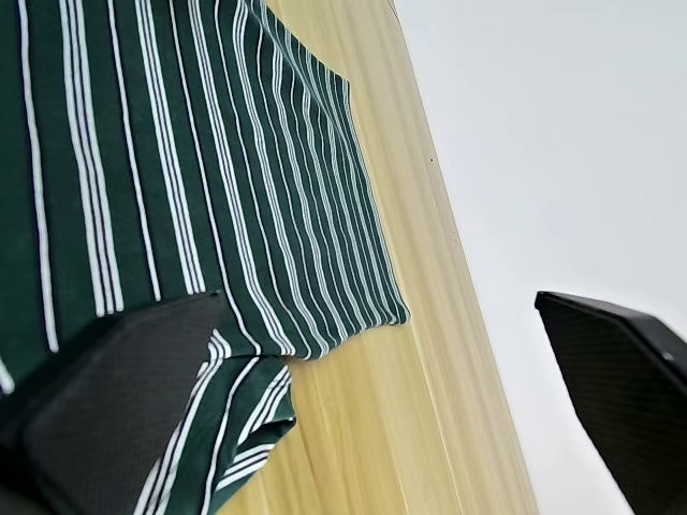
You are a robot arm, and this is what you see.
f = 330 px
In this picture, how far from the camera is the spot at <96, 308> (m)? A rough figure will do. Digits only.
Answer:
0.12
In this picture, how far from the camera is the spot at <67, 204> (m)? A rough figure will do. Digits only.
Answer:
0.12
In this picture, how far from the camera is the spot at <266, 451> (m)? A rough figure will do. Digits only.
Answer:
0.16
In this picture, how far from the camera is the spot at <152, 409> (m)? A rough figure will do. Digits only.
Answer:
0.07
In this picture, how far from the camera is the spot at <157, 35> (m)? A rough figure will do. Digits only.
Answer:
0.17
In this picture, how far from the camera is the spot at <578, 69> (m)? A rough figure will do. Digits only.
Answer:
0.54
